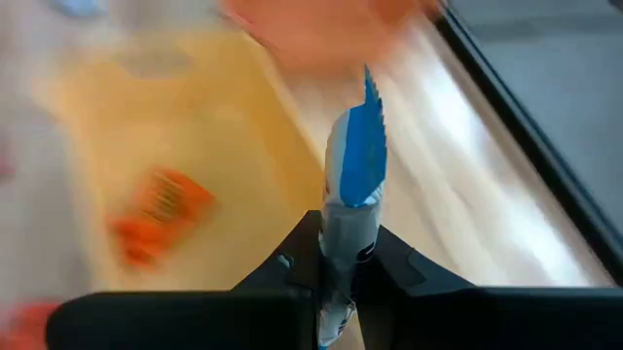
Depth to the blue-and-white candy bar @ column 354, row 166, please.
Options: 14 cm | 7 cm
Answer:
7 cm
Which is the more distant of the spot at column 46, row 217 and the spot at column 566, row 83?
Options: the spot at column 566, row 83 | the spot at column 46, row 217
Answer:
the spot at column 566, row 83
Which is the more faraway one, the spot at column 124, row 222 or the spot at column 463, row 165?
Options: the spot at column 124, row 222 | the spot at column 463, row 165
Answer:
the spot at column 463, row 165
